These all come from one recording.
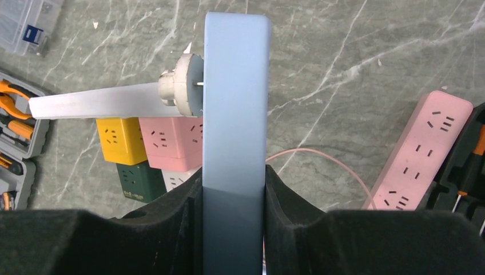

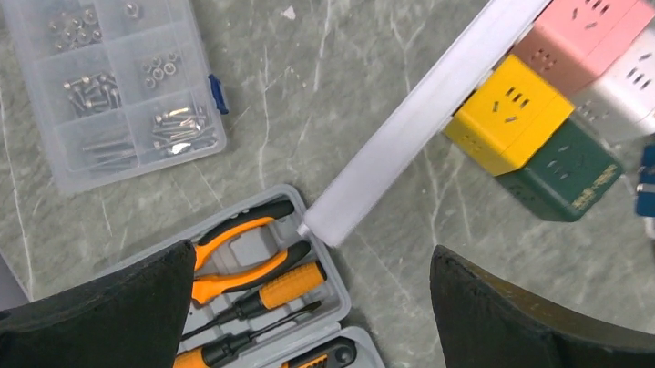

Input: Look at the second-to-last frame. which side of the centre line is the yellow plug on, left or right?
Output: Left.
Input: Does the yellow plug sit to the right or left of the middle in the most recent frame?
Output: Right.
